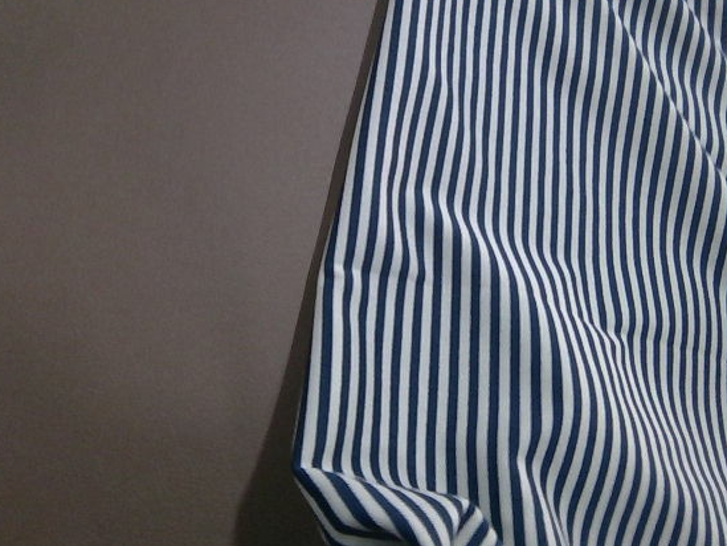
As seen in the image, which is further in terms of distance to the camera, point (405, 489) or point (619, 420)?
point (619, 420)

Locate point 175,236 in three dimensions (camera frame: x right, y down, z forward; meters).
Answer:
(-0.055, -0.011, 0.181)

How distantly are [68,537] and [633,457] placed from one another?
17.0 centimetres

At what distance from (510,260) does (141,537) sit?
0.138 m

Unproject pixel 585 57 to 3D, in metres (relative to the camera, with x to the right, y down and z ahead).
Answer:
(0.091, -0.088, 0.246)

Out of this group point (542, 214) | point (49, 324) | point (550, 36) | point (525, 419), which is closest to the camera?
point (49, 324)

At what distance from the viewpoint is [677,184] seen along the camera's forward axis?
0.807 feet

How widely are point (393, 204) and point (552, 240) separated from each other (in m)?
0.063

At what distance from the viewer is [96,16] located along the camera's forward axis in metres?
0.190

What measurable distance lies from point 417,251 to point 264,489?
85mm

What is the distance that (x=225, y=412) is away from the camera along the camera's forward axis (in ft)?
0.569

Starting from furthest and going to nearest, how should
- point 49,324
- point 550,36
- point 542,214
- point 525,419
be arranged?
point 550,36
point 542,214
point 525,419
point 49,324

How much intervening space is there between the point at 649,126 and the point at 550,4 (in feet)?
0.212

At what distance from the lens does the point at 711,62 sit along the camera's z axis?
0.272 meters

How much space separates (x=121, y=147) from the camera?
183mm

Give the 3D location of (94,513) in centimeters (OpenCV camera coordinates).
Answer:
(-6.7, 6.0, 15.8)

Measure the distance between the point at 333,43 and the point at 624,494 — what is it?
0.181 metres

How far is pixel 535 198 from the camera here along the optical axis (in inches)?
8.84

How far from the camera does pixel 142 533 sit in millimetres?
160

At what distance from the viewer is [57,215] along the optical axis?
172 mm

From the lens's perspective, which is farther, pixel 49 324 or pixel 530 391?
pixel 530 391

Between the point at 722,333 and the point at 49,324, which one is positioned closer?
the point at 49,324

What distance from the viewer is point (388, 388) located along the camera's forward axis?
18.7cm
